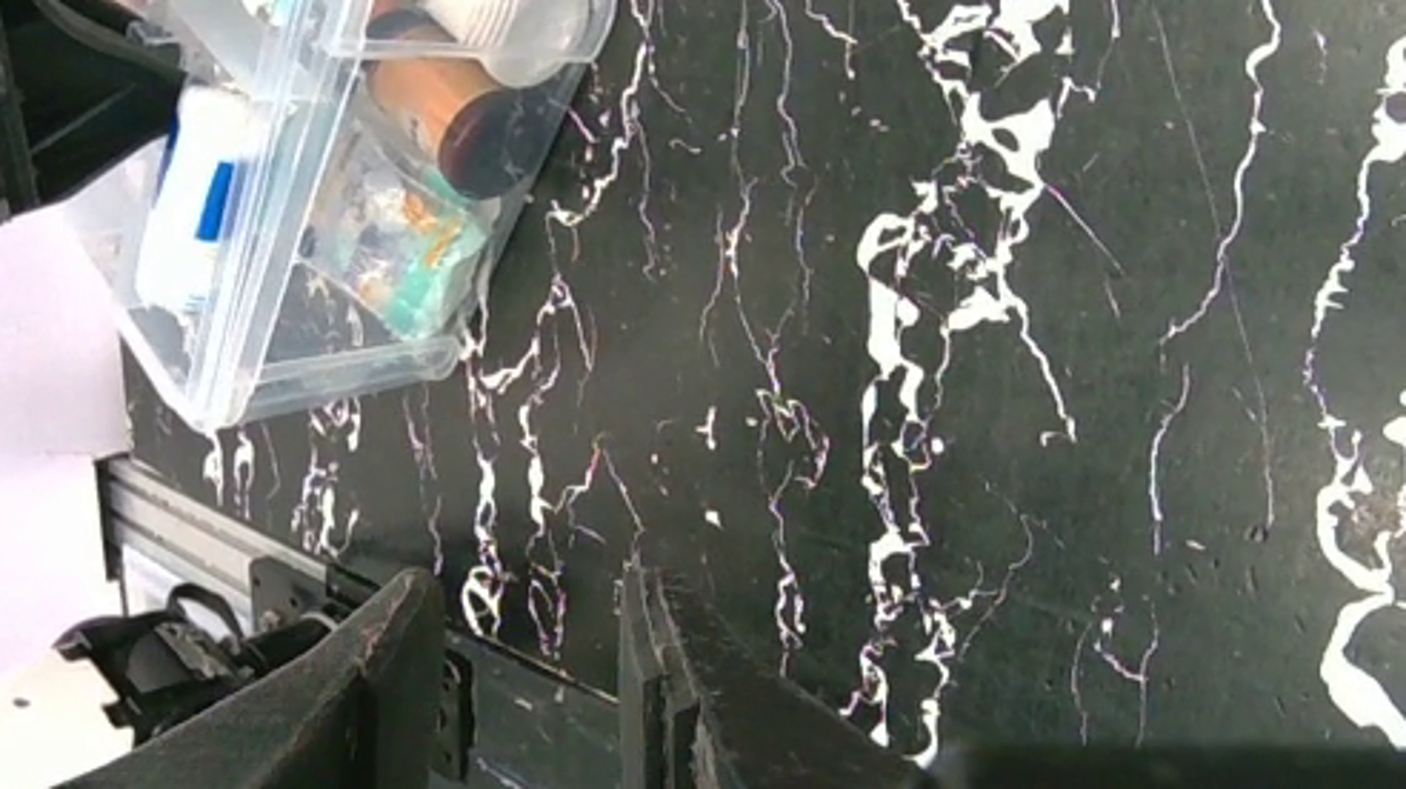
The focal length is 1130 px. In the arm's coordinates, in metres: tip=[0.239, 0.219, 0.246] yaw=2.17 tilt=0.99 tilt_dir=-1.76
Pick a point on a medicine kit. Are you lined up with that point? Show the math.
Medicine kit: at (390, 55)
Spot straight below the gripper: (1158, 382)
Error right in the picture ≈ -0.207 m
Error up in the picture ≈ 0.089 m
Picture right, in the arm's axes = (cos(yaw), sin(yaw)) = (cos(2.17), sin(2.17)) = (-0.564, 0.826)
Picture up, in the arm's axes = (-sin(yaw), cos(yaw)) = (-0.826, -0.564)
Move = error right * picture right + error up * picture up = -0.207 * (-0.564, 0.826) + 0.089 * (-0.826, -0.564) = (0.043, -0.221) m
Goal = tip + move = (0.239, 0.219) + (0.043, -0.221) = (0.282, -0.002) m
Distance to move = sqrt(0.043^2 + (-0.221)^2) = 0.225 m
Lined up (within 0.02 m)? 0.225 >= 0.02, so no
